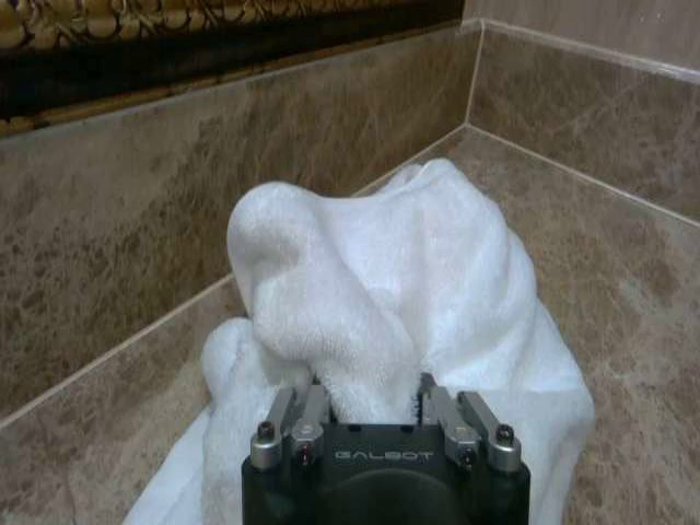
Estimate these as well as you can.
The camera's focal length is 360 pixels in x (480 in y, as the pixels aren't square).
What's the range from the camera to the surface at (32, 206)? 17.4 centimeters
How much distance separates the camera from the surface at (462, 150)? 50.0 centimeters
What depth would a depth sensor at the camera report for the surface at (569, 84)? 46.3 centimeters
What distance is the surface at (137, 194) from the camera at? 21.1 centimeters
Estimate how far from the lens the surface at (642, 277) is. 35.1 centimeters
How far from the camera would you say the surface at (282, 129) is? 28.6 centimeters
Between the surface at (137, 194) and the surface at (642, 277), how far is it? 43.9 centimeters
